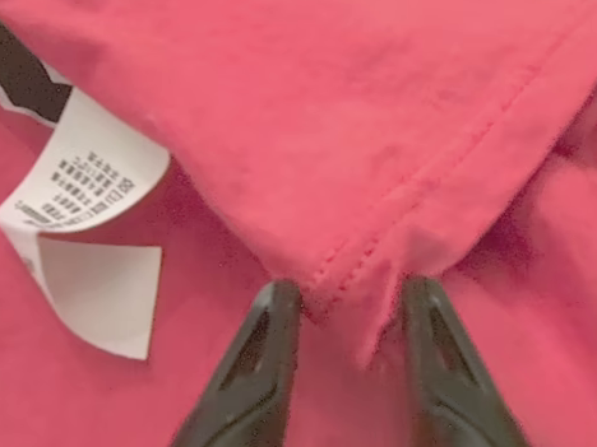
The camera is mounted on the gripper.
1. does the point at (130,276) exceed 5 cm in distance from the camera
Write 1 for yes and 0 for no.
1
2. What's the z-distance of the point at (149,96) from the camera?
12.7 cm
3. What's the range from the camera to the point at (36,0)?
13.7 cm
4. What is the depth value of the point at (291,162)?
11.9 cm
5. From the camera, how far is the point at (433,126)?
12.3 cm
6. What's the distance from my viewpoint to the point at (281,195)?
11.4 cm
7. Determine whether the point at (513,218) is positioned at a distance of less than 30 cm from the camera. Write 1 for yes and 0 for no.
1
